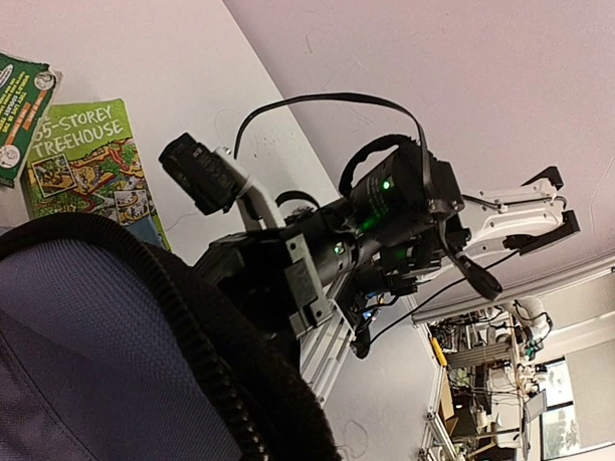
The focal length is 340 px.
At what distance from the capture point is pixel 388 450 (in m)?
0.62

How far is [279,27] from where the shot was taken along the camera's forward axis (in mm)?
688

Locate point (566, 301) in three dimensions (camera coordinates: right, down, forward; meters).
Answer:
(4.275, 1.196, 4.466)

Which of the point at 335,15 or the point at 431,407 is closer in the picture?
the point at 335,15

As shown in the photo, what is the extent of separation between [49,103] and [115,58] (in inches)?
7.14

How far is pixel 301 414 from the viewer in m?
0.07

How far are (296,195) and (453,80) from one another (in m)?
0.41

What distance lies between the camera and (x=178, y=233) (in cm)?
40.3

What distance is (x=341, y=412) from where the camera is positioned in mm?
537

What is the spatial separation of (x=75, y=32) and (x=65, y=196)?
260 millimetres

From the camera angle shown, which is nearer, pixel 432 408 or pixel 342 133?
pixel 342 133

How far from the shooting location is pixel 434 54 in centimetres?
60.7

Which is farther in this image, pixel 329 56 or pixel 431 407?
pixel 431 407

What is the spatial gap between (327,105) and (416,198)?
598 millimetres

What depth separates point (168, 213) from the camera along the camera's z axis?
399 mm

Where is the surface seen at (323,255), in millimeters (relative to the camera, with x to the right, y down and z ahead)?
(11, 17, 234)

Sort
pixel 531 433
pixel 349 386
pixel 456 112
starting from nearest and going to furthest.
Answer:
pixel 349 386
pixel 456 112
pixel 531 433

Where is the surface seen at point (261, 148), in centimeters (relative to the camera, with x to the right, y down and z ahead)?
(-8.3, -15.0, 60.6)

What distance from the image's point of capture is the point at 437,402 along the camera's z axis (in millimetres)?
878

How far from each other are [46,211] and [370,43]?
66.1 centimetres

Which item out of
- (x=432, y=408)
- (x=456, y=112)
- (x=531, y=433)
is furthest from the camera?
(x=531, y=433)

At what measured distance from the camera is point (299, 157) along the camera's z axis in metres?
0.71

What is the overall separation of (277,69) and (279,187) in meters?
0.32
